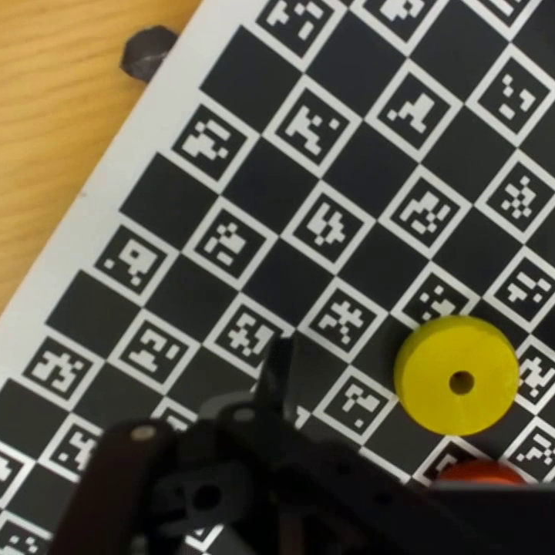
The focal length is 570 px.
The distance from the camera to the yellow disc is 17.3 cm.
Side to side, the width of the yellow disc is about 3.6 cm.
